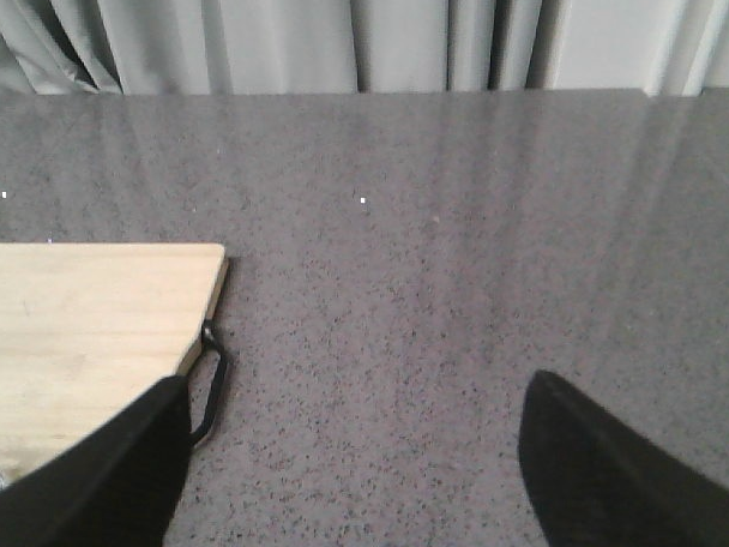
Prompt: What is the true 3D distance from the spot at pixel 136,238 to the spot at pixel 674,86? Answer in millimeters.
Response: 629 mm

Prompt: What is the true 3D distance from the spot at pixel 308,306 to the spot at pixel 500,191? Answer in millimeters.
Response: 227 mm

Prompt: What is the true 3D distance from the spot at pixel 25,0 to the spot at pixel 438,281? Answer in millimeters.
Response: 549 mm

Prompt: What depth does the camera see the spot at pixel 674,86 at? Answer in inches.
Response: About 27.6 in.

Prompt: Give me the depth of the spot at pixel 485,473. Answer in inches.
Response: The depth is 13.1 in.

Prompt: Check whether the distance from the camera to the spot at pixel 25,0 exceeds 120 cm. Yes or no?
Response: No.

